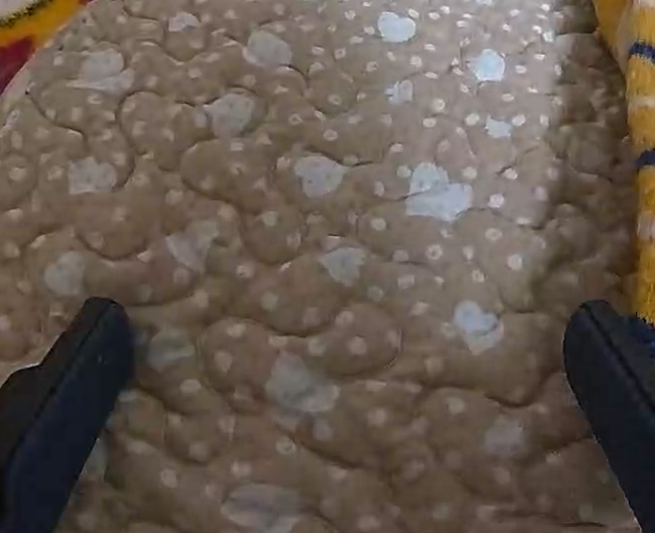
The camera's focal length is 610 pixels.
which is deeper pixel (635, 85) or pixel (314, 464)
pixel (635, 85)
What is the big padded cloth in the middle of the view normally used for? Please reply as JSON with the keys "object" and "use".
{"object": "quilt", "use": "covering a bed or keeping someone warm"}
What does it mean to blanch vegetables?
Boil them briefly, then cool in ice water
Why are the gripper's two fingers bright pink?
They aren't pink; they're dark, almost black.
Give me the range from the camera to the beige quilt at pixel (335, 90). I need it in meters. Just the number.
0.156
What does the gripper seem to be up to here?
It seems to be hovering open over the bedding, with nothing held between its fingers.
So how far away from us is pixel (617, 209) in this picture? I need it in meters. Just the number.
0.146
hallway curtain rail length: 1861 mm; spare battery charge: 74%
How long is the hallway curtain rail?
The hallway curtain rail is 1861 mm long.
